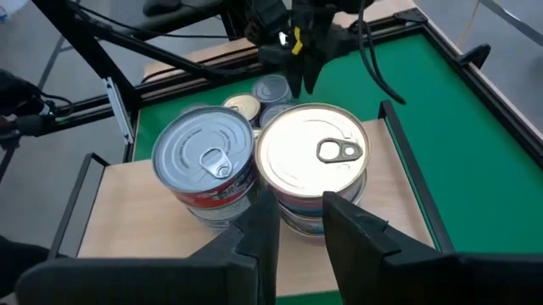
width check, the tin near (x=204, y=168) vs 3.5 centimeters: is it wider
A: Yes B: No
A
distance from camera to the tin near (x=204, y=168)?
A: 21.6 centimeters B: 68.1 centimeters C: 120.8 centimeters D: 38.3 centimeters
A
